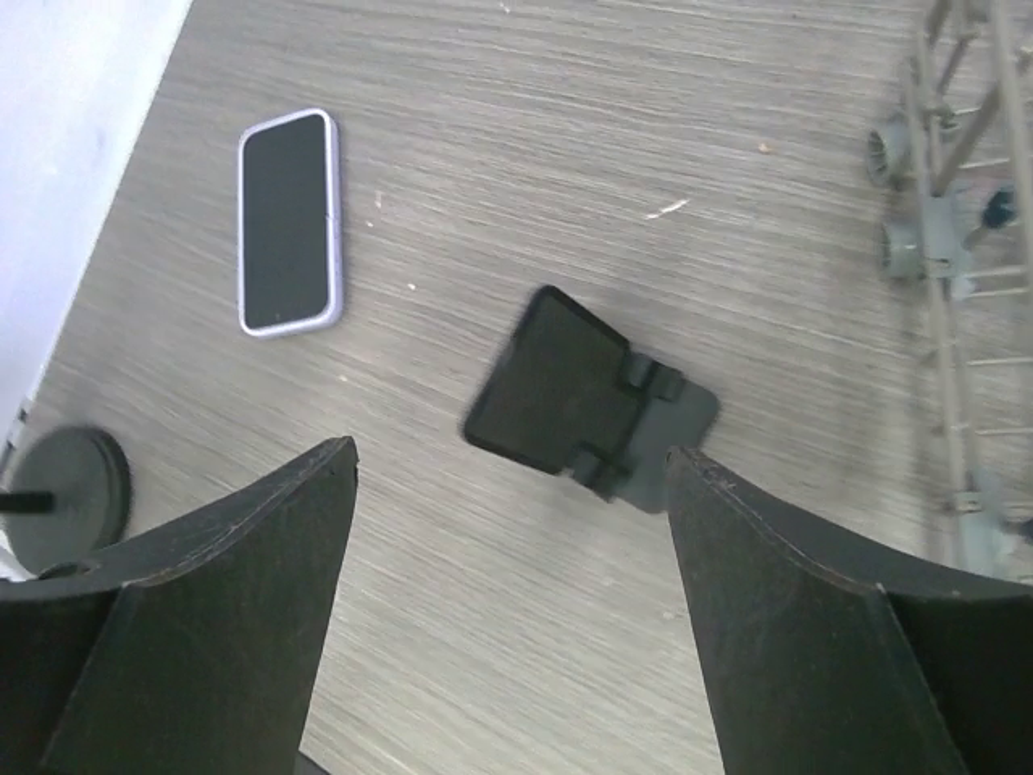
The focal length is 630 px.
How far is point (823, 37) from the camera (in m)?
0.330
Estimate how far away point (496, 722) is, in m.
0.338
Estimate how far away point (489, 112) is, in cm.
39.2
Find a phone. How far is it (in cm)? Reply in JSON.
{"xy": [288, 178], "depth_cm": 42.5}
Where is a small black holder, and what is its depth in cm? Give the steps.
Position in the image: (572, 402)
Edges: (561, 472), (630, 345)
Size in the image = √((630 − 561)² + (472 − 345)²) = 145 px
Real size ≈ 6.7 cm
Depth = focal length × real size / size in the image = 630 × 6.7 / 145 = 29.1 cm
